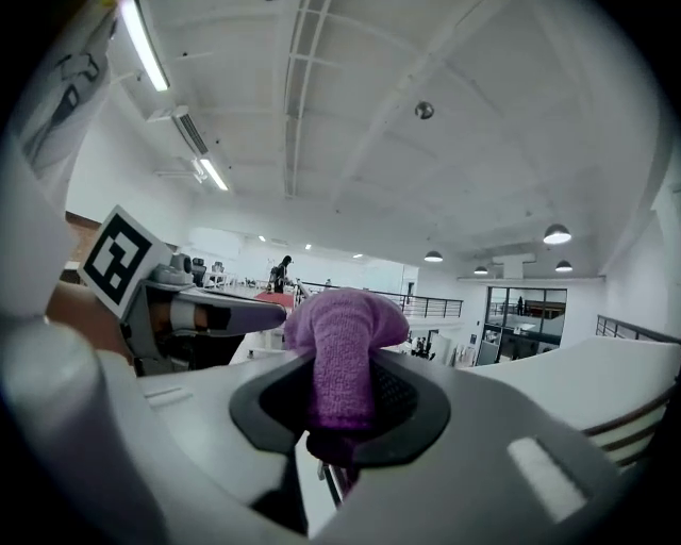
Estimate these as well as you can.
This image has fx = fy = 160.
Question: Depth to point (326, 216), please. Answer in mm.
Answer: Depth: 4590 mm.

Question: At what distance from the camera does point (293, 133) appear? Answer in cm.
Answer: 205.2 cm.

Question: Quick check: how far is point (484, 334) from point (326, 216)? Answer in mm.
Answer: About 8143 mm, straight-line.

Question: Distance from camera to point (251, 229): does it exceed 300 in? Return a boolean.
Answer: False

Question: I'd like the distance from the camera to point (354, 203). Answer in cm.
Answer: Estimated at 465.2 cm.

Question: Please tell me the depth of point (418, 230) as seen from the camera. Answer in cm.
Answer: About 543.2 cm.

